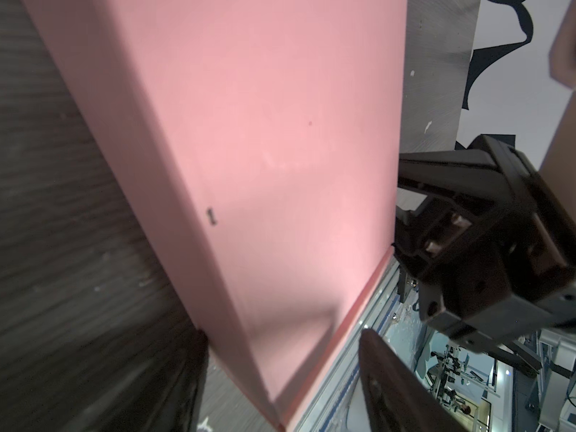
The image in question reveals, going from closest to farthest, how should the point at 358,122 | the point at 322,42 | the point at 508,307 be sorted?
the point at 322,42
the point at 358,122
the point at 508,307

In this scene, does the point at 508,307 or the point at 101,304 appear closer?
the point at 101,304

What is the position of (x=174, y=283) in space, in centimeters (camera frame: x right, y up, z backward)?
(-3.9, -2.2, -8.3)

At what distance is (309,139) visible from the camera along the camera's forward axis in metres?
0.065

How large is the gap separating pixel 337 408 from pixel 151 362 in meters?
0.229

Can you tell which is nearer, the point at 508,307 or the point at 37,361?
the point at 37,361

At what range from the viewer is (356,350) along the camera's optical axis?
26.7cm

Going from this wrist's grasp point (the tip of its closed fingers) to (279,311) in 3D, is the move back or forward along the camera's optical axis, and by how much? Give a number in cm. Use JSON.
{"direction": "back", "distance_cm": 1.8}

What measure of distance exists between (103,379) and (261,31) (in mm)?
101

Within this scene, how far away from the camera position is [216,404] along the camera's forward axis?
118 mm

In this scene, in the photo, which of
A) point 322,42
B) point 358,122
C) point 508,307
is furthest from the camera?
point 508,307

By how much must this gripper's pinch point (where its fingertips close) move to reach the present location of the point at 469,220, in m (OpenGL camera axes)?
(0.090, 0.045, -0.023)

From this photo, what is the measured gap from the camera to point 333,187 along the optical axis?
80 millimetres

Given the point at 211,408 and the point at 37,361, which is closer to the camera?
the point at 37,361

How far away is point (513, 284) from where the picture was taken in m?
0.103

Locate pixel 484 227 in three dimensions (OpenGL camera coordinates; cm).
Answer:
(9.2, -0.5, -11.6)

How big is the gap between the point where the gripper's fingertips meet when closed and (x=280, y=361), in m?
0.011

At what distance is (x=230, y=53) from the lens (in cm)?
4.4

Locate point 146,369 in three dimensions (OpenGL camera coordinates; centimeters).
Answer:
(-5.0, -5.0, -8.5)

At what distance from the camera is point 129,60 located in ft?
0.120

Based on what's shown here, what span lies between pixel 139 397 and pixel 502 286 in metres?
0.136

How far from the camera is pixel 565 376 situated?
578 mm

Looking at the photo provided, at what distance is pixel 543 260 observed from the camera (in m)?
0.101

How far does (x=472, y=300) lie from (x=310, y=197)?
0.102 meters

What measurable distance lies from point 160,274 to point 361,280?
8.8cm

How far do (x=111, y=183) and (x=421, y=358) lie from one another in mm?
870

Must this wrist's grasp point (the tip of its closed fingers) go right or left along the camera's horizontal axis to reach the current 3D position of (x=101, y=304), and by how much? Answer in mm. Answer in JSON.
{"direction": "left", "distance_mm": 51}
